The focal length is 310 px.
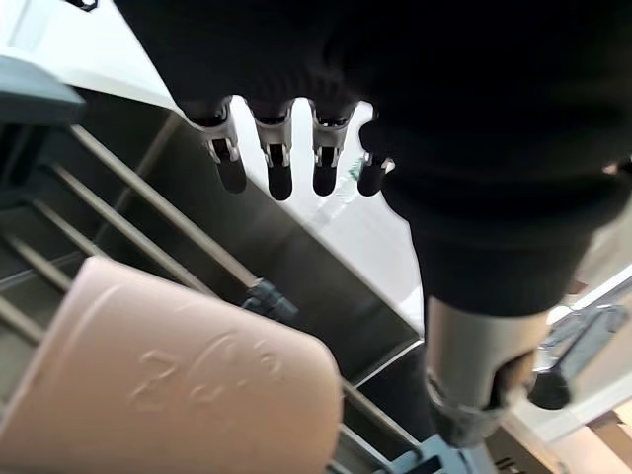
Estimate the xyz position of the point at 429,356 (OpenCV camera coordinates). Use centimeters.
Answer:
(2.8, 2.7, 8.0)

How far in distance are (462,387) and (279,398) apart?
6.1 centimetres

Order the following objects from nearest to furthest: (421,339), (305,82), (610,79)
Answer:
(610,79) → (305,82) → (421,339)

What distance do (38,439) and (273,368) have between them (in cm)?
6.3

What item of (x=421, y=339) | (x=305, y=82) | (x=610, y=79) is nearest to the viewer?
(x=610, y=79)

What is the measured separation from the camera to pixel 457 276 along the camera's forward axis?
60 mm

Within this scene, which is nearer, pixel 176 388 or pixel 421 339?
pixel 176 388

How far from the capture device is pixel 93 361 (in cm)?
7.9

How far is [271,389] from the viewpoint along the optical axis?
0.106 m

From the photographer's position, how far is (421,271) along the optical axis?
6.9 cm

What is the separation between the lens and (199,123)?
0.131 m

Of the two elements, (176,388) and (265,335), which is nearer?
(176,388)

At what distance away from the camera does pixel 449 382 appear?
7.7cm

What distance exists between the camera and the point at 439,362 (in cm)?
7.7

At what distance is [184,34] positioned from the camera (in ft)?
0.206

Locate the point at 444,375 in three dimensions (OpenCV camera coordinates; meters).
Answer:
(0.031, 0.031, 0.077)

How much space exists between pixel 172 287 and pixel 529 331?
105 mm

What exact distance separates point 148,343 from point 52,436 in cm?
2.8

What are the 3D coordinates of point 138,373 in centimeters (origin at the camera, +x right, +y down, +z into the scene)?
(-5.0, 3.3, 8.4)

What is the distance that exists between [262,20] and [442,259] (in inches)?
2.19

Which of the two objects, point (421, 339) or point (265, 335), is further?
point (421, 339)

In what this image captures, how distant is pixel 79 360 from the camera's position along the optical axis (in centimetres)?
7.7

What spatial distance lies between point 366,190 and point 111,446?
5.65 inches
